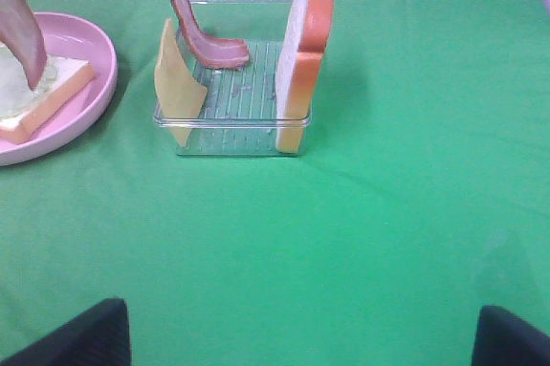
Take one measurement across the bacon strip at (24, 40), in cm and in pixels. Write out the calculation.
True span ≈ 2.9 cm
Edge pixels: (9, 48), (41, 33)
Span in the image = √((41 - 9)² + (48 - 33)²) = 35 px
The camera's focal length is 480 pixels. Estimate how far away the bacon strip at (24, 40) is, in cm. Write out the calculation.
Distance from the camera = focal length · true span / span in the image = 480 · 2.9 / 35 = 39.8 cm
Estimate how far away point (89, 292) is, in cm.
35.8
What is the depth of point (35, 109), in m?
0.437
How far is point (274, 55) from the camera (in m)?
0.514
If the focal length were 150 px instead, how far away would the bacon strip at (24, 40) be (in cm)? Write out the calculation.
Distance from the camera = focal length · true span / span in the image = 150 · 2.9 / 35 = 12.4 cm
